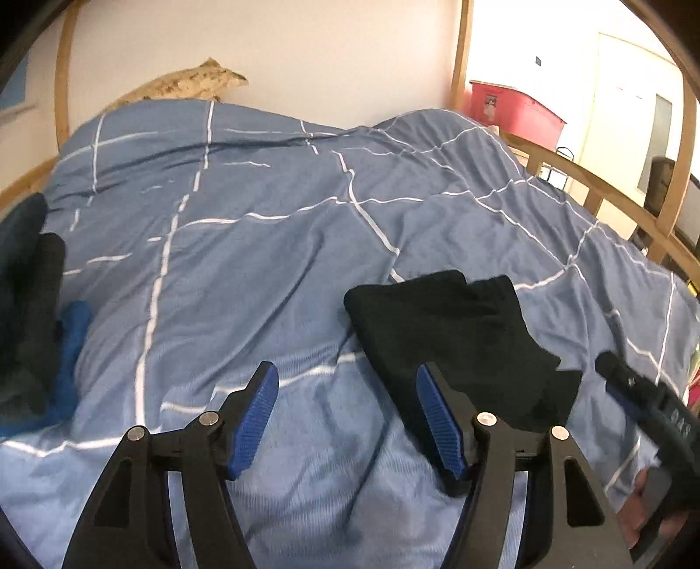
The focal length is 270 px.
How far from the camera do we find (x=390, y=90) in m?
0.945

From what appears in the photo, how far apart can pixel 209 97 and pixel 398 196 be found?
633mm

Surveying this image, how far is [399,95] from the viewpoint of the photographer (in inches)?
38.18

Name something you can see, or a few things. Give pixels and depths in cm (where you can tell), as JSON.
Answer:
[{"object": "blue duvet", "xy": [262, 244], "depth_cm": 35.1}, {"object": "wooden bed rail", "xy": [618, 199]}]

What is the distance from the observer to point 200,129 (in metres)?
0.551

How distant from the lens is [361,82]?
2.923 ft

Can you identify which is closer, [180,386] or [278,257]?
[180,386]

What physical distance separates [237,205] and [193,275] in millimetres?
148

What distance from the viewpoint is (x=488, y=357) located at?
207 mm

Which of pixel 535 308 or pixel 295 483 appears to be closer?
pixel 295 483

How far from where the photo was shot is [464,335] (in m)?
0.226

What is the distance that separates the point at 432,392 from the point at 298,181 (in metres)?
0.463

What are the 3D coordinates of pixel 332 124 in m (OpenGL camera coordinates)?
(-0.060, 0.744, -0.985)

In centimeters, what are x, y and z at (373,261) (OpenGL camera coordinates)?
(3.5, 4.7, -34.9)

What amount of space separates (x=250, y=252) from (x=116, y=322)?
7.78 inches

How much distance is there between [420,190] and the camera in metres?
0.539

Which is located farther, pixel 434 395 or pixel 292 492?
pixel 292 492

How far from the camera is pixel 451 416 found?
0.076 meters
